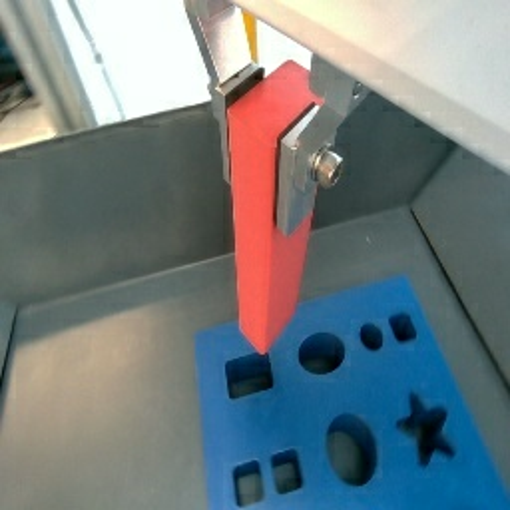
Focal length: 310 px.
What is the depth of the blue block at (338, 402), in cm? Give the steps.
Actual span ~ 22.6 cm
Endpoints: (203, 415), (459, 392)
Span in pixels = sqrt((459 - 203)**2 + (415 - 392)**2) = 257 px
Distance from the camera = focal length * actual span / span in pixels = 310 * 22.6 / 257 = 27.3 cm
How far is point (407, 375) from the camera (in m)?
0.280
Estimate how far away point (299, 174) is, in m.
0.115
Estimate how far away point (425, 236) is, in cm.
40.9
